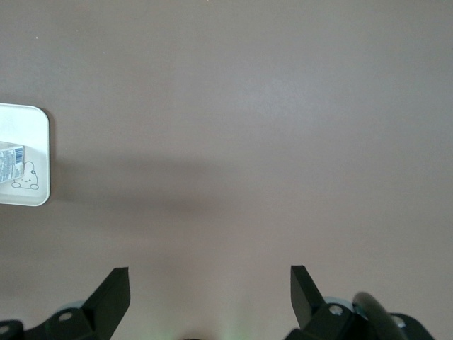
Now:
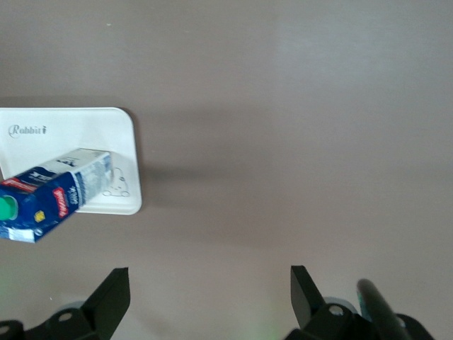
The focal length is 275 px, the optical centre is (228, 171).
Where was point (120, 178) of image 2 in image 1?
[31, 171]
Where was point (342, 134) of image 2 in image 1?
[224, 146]
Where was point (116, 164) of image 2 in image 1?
[29, 158]
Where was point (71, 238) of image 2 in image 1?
out of view
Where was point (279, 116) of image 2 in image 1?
[175, 127]
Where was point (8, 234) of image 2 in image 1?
out of view
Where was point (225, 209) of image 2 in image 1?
[126, 205]
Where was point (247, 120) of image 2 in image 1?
[149, 129]
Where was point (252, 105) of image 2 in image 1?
[153, 116]
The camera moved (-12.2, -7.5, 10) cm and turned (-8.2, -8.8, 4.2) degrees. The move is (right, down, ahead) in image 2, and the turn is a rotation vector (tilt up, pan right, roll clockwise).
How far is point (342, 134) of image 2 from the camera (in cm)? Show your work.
Match in image 1: (224, 146)
Lens distortion: small
Corrected for the turn = (224, 146) rotated by (8.2, 8.8, -4.2) degrees = (264, 104)
Shift in x = 264 - 342 = -78 px
Pixels from centre = 264 - 228 = 36 px
Depth = (focal length * move right - pixels from centre * move ahead) / shift = (275 * (-12.2) - 36 * 10) / (-78) = (-3355 - 360) / (-78) = -3715 / (-78) = 47.6 cm
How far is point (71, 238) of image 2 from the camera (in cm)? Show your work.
Match in image 1: out of view, so can't triangulate
Depth ~ 62.2 cm
